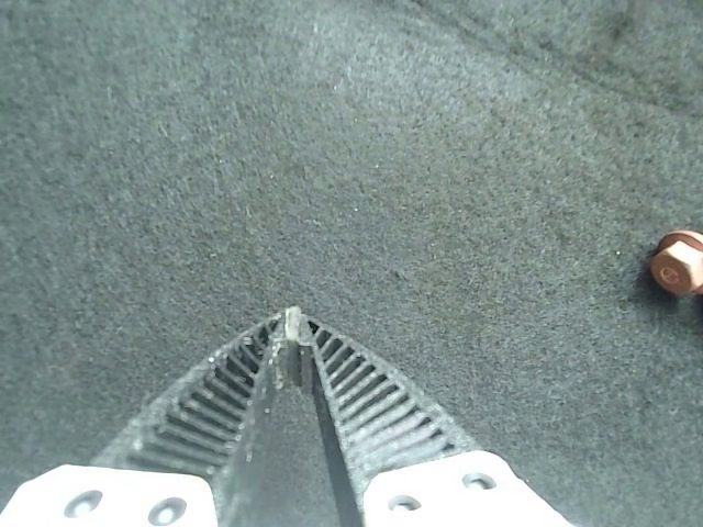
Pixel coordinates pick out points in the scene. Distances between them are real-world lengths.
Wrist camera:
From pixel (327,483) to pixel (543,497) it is 58 millimeters.
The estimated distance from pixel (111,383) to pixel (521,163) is 126 millimeters.
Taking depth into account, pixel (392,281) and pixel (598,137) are 76 millimeters apart.
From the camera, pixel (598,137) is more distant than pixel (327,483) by 21 millimeters.
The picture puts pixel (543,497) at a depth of 134 millimeters.
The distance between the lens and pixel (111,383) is 126 millimeters.
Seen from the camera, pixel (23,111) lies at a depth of 134 millimeters.
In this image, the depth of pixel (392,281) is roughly 136 millimeters.
